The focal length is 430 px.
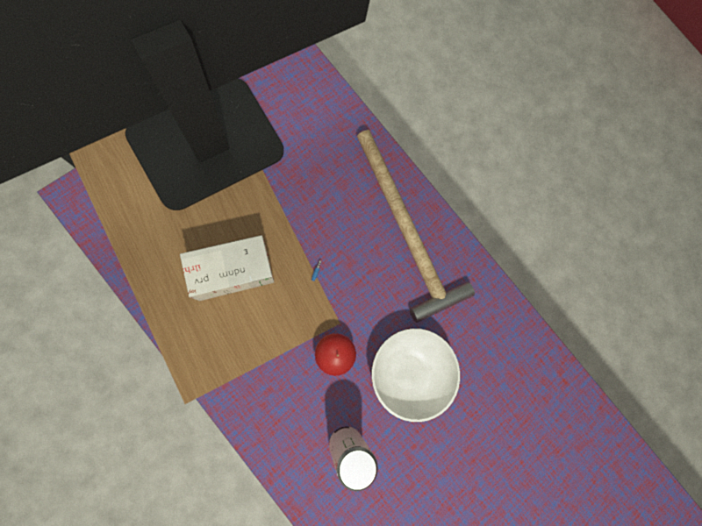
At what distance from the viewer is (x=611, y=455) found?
72.1 centimetres

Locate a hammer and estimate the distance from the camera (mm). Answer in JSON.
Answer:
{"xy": [412, 239], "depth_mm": 714}

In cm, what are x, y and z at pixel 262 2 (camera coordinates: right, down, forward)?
(-10.2, -30.2, 49.4)

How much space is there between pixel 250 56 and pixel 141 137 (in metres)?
0.25

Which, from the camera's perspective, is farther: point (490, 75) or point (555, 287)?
point (490, 75)

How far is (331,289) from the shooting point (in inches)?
27.84

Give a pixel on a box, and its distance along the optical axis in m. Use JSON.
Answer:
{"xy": [226, 268], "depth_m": 0.619}

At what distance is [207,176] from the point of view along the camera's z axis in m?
0.70

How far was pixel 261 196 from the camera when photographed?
0.72 meters

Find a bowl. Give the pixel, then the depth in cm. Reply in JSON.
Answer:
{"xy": [416, 375], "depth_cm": 69.7}

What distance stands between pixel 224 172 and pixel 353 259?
0.847 ft

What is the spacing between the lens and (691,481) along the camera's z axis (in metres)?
1.53

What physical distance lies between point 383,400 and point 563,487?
34.3 centimetres

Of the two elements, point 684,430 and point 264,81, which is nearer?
point 264,81

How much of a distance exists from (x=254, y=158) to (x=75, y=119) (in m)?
0.27

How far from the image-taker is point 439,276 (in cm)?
73.5

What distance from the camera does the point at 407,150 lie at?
160.4 centimetres

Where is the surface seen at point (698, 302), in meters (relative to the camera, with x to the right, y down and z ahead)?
(1.344, 0.155, 1.653)

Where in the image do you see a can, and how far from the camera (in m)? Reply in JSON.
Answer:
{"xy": [353, 459], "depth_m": 0.540}

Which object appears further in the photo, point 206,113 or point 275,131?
point 275,131

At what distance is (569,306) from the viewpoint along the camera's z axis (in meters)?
1.58
